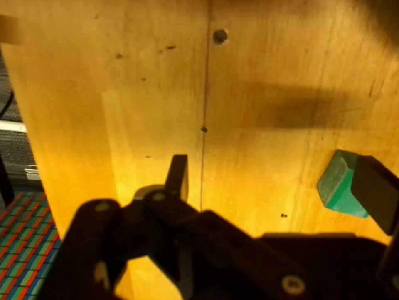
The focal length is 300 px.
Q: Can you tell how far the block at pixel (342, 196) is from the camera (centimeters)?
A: Roughly 23.4 centimeters.
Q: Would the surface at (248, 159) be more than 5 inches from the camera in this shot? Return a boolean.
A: true
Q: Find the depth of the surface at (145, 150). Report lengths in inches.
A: It's roughly 10.8 inches from the lens.
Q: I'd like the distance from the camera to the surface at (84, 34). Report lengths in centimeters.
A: The surface at (84, 34) sits about 23.0 centimeters away.
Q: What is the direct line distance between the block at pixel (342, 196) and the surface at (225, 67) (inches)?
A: It comes to 5.3 inches.
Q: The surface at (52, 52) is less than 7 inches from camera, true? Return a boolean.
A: false
